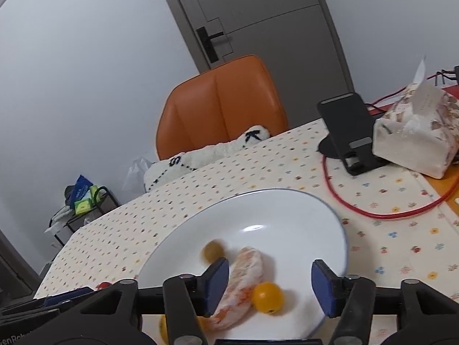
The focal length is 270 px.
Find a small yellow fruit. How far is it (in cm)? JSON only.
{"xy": [267, 298], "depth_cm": 19.5}
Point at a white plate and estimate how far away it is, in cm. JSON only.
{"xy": [292, 227], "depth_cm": 26.1}
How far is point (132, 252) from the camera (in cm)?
37.1
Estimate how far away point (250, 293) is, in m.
0.207
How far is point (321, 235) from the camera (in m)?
0.226
